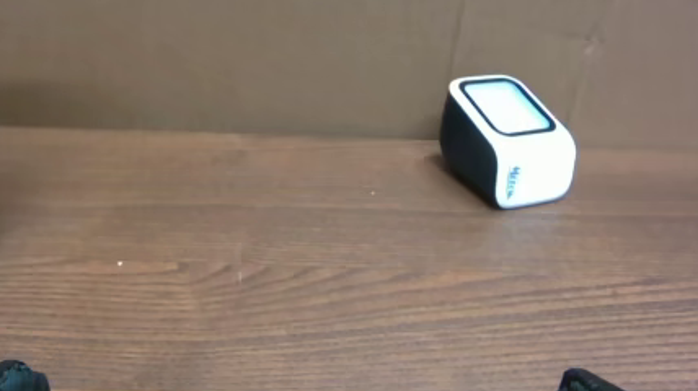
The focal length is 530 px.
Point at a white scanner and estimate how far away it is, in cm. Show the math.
Location: (509, 140)
Opposite edges: (449, 88), (556, 199)
Span in pixels = √((556 - 449)² + (199 - 88)²) = 154 px
Real span ≈ 14.6 cm
Depth = focal length × real span / span in pixels = 530 × 14.6 / 154 = 50.2 cm
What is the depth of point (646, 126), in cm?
61.7
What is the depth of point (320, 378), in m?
0.312
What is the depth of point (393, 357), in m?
0.327
